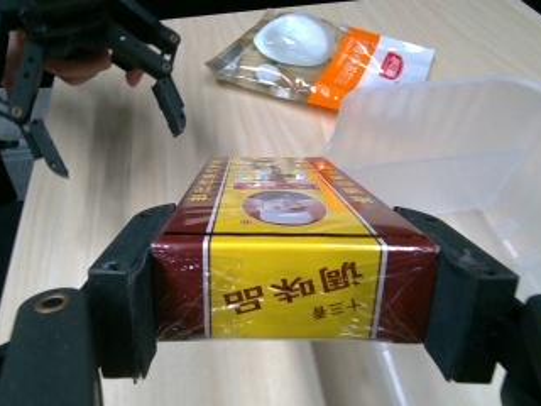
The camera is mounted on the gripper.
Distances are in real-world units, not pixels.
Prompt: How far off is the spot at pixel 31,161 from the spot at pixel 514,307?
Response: Approximately 1368mm.

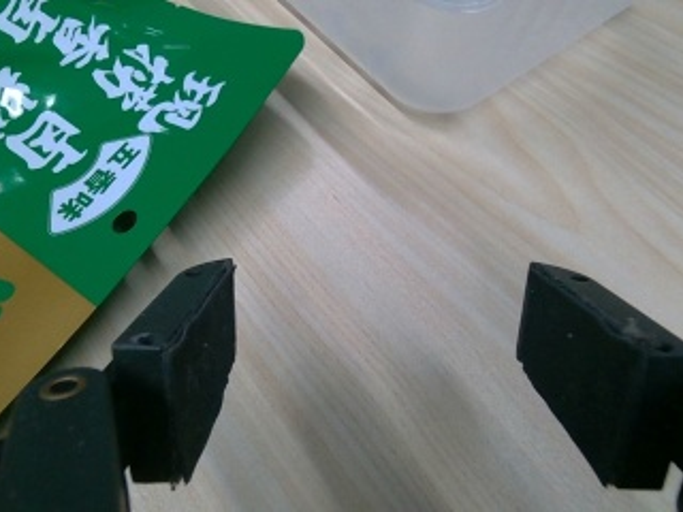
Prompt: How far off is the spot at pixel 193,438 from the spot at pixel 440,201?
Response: Approximately 110mm.

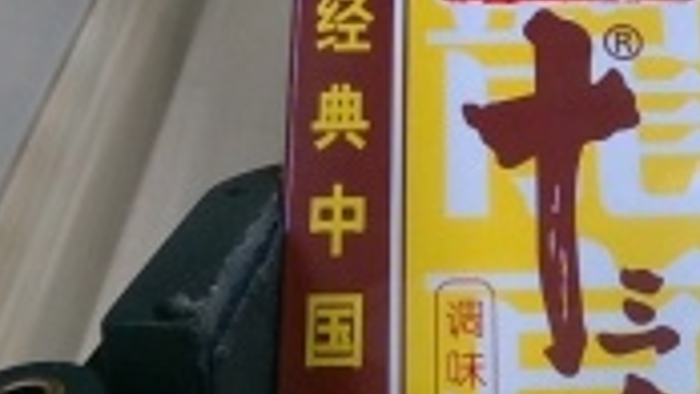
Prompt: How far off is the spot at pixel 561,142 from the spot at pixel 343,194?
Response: Approximately 21mm.

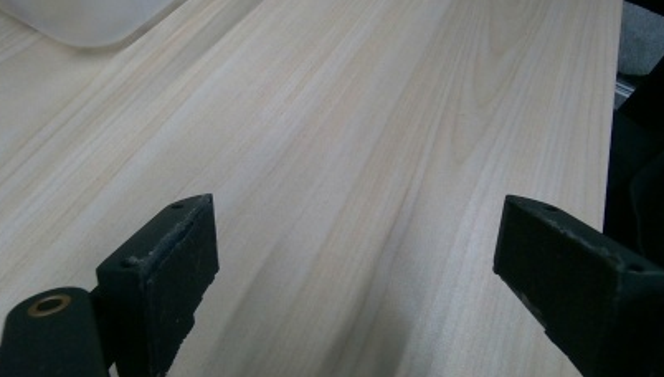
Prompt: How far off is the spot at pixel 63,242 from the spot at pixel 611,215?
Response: Approximately 314mm.

